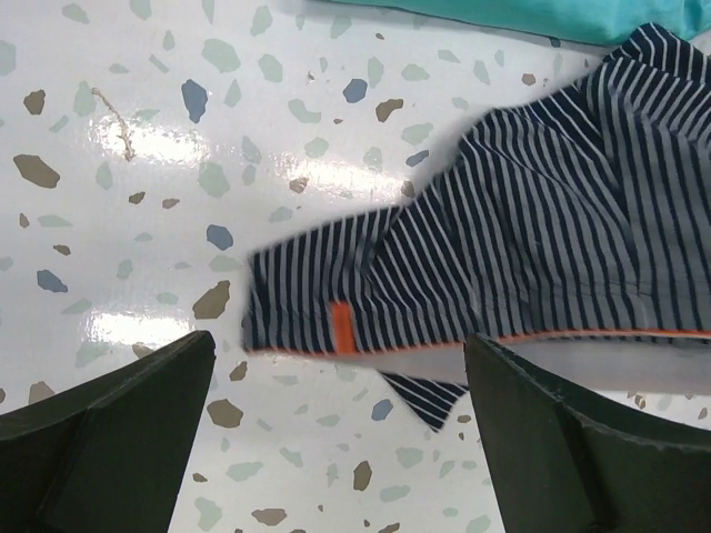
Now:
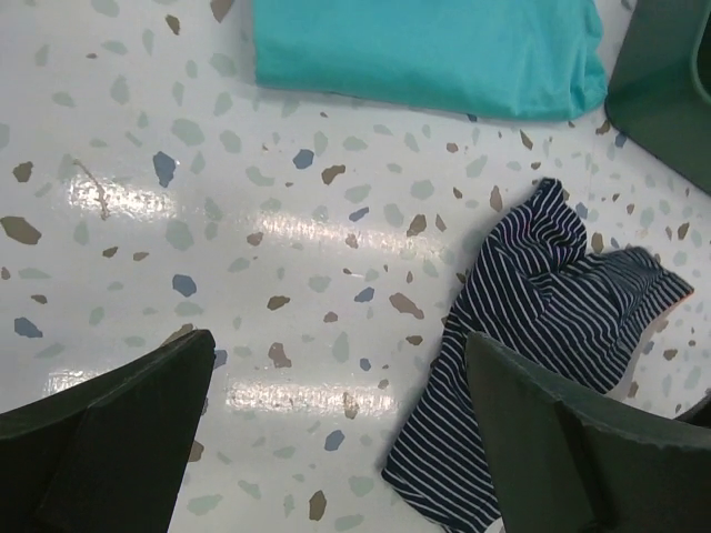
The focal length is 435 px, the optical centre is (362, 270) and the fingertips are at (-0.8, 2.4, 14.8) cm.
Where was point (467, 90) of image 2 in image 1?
[557, 5]
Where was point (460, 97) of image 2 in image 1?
[547, 14]
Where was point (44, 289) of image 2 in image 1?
[67, 238]
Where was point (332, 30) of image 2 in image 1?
out of view
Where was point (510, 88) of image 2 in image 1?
[608, 3]
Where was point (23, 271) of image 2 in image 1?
[43, 218]
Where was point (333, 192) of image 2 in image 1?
[389, 131]
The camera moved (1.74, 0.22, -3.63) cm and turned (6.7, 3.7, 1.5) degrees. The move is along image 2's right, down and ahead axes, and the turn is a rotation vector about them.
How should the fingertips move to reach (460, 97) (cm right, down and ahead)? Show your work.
Same point in image 1: (547, 14)
Lens distortion: small
Without the rotation = (547, 14) rotated by (-6.7, -3.7, -1.5) degrees = (500, 79)
Disparity in x = 500 − 460 = 40 px
Pixels from centre = 500 − 362 = 138 px
Depth = (focal length × move right − pixels from centre × move ahead) ÷ disparity = (435 × 1.74 − 138 × (-3.63)) ÷ 40 = (756.9 − (-500.94)) ÷ 40 = 1257.84 ÷ 40 = 31.4 cm
Right of the camera = (x − centre x) × depth ÷ focal length = (460 − 362) × 31.4 ÷ 435 = 7.1 cm
Down from the camera = (y − centre y) × depth ÷ focal length = (97 − 270) × 31.4 ÷ 435 = -12.5 cm
Offset = (right, down, depth) − fingertips = (7.1, -12.5, 31.4) − (-0.8, 2.4, 14.8) = (7.9, -14.9, 16.6) cm
Between the fingers? no
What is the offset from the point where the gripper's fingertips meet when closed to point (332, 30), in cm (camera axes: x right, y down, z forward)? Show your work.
Same point in image 1: out of view, so can't triangulate
Depth ≈ 25.7 cm
Right of the camera = (x − centre x) × depth ÷ focal length = (332 − 362) × 25.7 ÷ 435 = -1.8 cm
Down from the camera = (y − centre y) × depth ÷ focal length = (30 − 270) × 25.7 ÷ 435 = -14.2 cm
Offset = (right, down, depth) − fingertips = (-1.8, -14.2, 25.7) − (-0.8, 2.4, 14.8) = (-1.0, -16.6, 10.9) cm
Between the fingers? no
